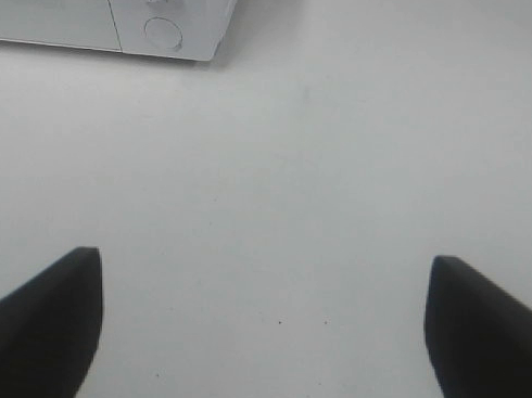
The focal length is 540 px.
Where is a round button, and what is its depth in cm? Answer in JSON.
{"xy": [165, 35], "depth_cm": 51.2}
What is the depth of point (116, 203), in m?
0.433
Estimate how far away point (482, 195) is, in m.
0.436
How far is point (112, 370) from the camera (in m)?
0.347
